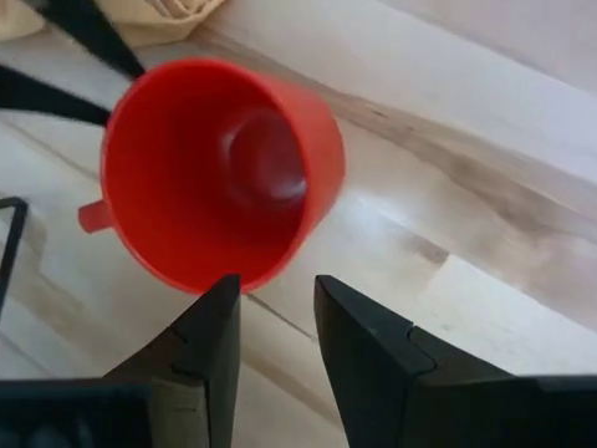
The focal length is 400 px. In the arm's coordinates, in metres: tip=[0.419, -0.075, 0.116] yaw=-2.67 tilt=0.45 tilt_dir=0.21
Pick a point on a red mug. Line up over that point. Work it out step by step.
Red mug: pixel (220, 174)
Where the gripper would land: (366, 210)
Offset right in the picture ≈ -0.075 m
Offset up in the picture ≈ 0.018 m
Picture right, in the arm's axes = (cos(yaw), sin(yaw)) = (cos(-2.67), sin(-2.67)) = (-0.891, -0.454)
Picture up, in the arm's axes = (-sin(yaw), cos(yaw)) = (0.454, -0.891)
Move = offset right × picture right + offset up × picture up = -0.075 × (-0.891, -0.454) + 0.018 × (0.454, -0.891) = (0.075, 0.018) m
Target = tip + move = (0.419, -0.075) + (0.075, 0.018) = (0.494, -0.057) m
Length of the move = √(0.075² + 0.018²) = 0.077 m
Lined up to begin with (within 0.02 m)? 0.077 ≥ 0.02, so no
